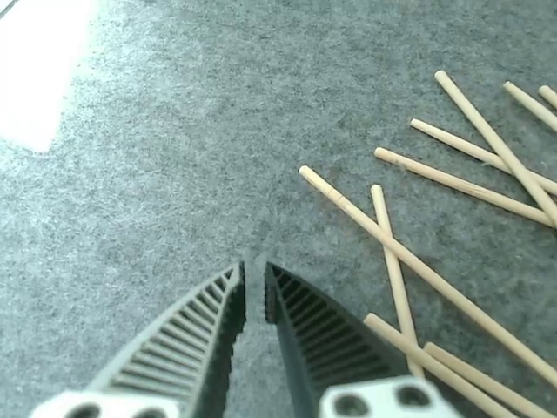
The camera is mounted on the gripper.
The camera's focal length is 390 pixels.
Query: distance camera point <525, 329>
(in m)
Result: Roughly 0.173 meters from the viewpoint.
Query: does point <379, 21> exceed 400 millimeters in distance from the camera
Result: No.
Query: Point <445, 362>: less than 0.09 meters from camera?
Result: No.
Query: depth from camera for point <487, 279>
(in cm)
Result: Estimated at 18.3 centimeters.
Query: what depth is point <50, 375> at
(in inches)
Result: It's 6.6 inches away.
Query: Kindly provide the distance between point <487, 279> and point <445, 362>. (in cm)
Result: Straight line: 4.6 centimeters.
